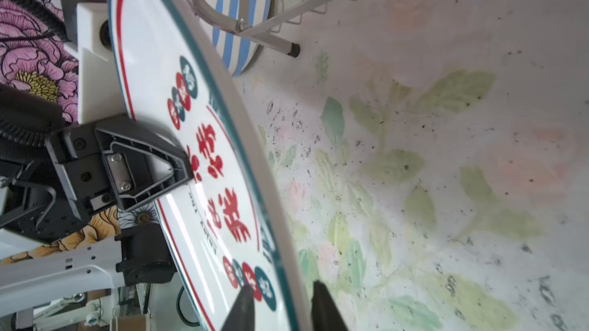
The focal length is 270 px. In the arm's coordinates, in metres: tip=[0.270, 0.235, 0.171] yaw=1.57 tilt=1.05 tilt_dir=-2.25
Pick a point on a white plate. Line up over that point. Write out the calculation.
White plate: pixel (223, 222)
Spot straight below the gripper: (469, 235)
Gap right in the picture: about -0.048 m
Gap up in the picture: about 0.017 m
Picture right, in the arm's axes = (cos(yaw), sin(yaw)) = (cos(1.57), sin(1.57)) = (0.001, 1.000)
Picture up, in the arm's axes = (-sin(yaw), cos(yaw)) = (-1.000, 0.001)
Move = gap right * picture right + gap up * picture up = -0.048 * (0.001, 1.000) + 0.017 * (-1.000, 0.001) = (-0.017, -0.048) m
Target = tip + move = (0.270, 0.235) + (-0.017, -0.048) = (0.253, 0.187) m
Distance to move = sqrt((-0.017)^2 + (-0.048)^2) = 0.051 m
Lined up before the move (within 0.02 m)? 0.051 >= 0.02, so no
